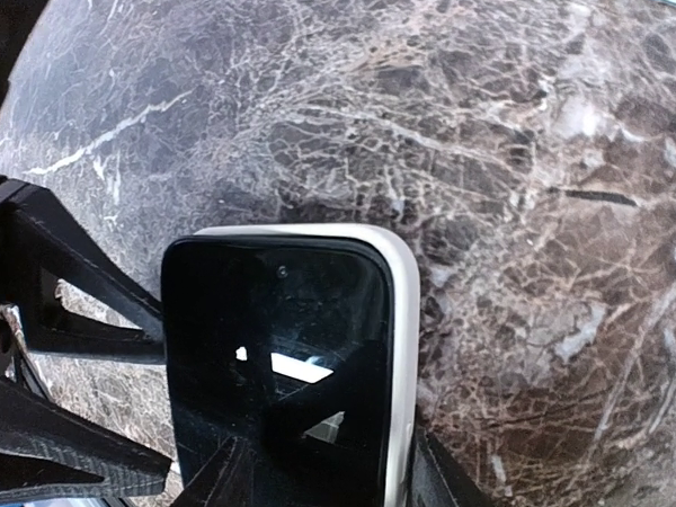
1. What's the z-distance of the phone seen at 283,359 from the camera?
93 mm.
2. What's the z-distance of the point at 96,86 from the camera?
190 mm.
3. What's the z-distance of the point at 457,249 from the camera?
90 mm.
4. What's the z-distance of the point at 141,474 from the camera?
73 mm.
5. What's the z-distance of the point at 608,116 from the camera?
70 mm.
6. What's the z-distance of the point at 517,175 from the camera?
82 mm.
